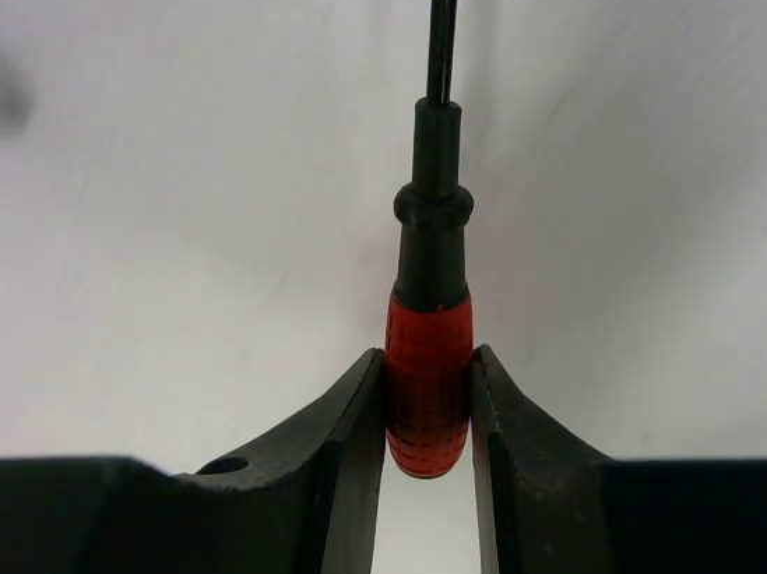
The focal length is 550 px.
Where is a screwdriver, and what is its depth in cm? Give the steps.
Position in the image: (429, 306)
Edge pixels: (394, 212), (471, 212)
Size in the image = 471 - 394 = 77 px
Physical size ≈ 1.6 cm
Depth = focal length × physical size / size in the image = 550 × 1.6 / 77 = 11.4 cm
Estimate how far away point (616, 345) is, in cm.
17.9
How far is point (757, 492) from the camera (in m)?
0.033
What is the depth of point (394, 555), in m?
0.287
